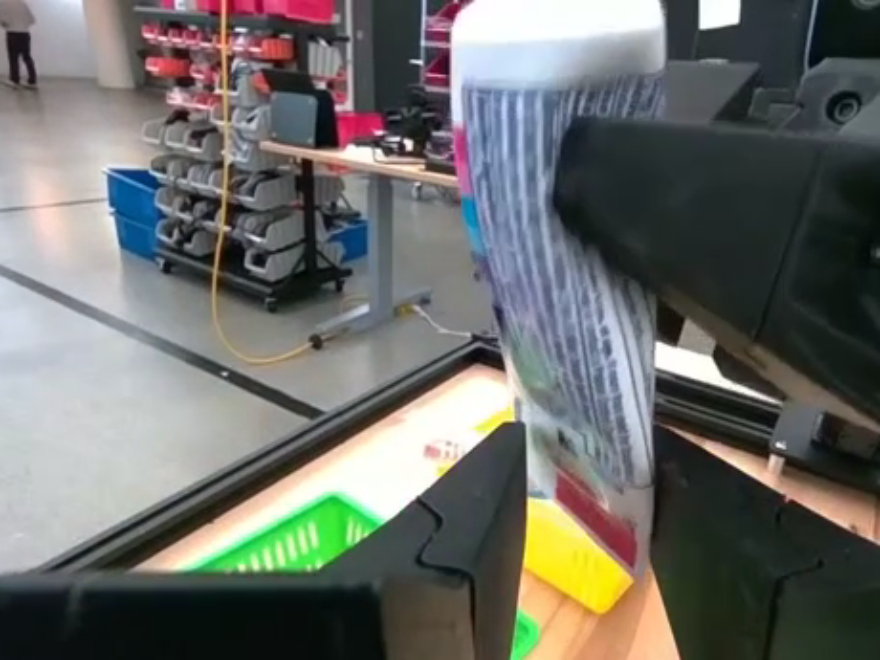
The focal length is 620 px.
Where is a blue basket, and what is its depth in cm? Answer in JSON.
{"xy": [132, 186], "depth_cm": 337.3}
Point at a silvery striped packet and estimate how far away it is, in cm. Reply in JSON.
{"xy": [574, 312], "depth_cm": 8.0}
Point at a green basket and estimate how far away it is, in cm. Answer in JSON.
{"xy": [303, 542], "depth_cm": 34.1}
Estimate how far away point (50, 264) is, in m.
3.214
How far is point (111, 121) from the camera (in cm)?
522.5
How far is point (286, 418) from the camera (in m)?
2.122
